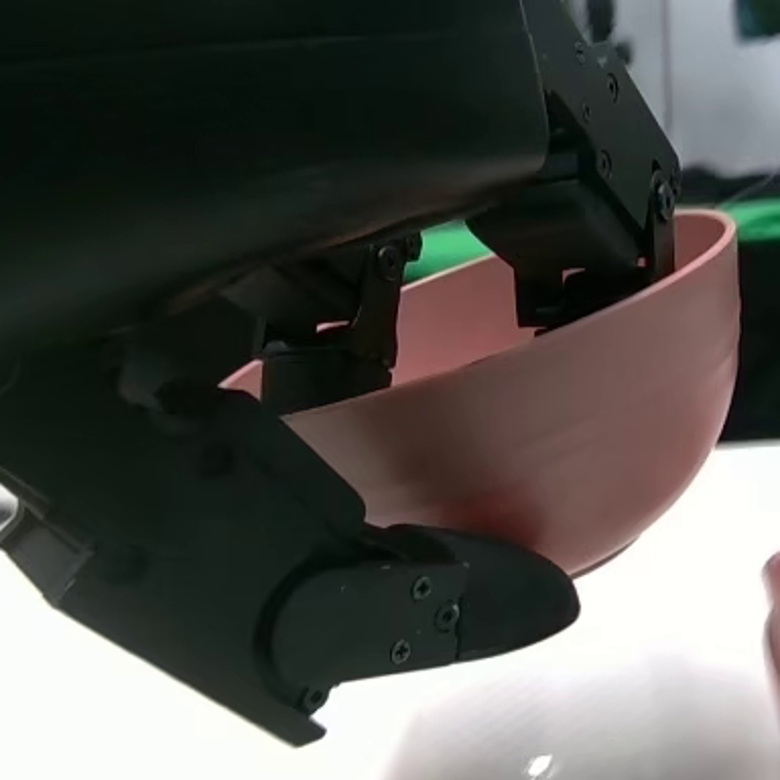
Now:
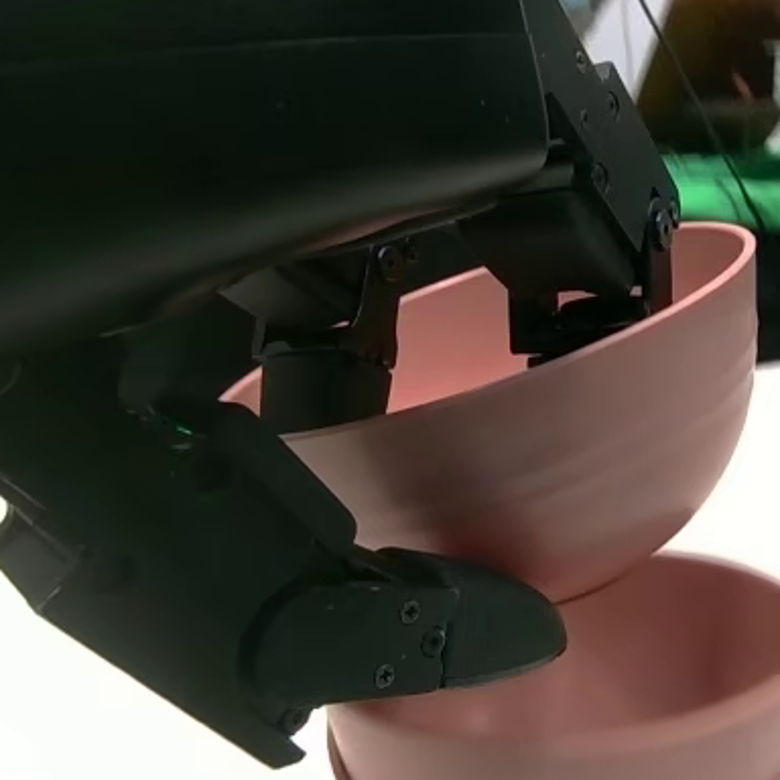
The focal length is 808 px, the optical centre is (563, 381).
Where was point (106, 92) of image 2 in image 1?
on the gripper
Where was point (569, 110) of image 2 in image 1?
on the gripper
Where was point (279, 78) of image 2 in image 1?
on the gripper
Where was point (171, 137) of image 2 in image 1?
on the gripper
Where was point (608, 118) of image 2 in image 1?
on the gripper
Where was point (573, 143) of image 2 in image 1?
on the gripper
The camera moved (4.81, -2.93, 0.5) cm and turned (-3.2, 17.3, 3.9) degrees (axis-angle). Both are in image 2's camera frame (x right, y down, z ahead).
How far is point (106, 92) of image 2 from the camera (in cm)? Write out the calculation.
Same point in image 1: it moves with the camera, so can't triangulate
Depth by eye ≈ 5.6 cm
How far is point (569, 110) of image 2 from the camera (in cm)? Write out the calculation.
Same point in image 1: it moves with the camera, so can't triangulate
Depth by eye ≈ 10.8 cm
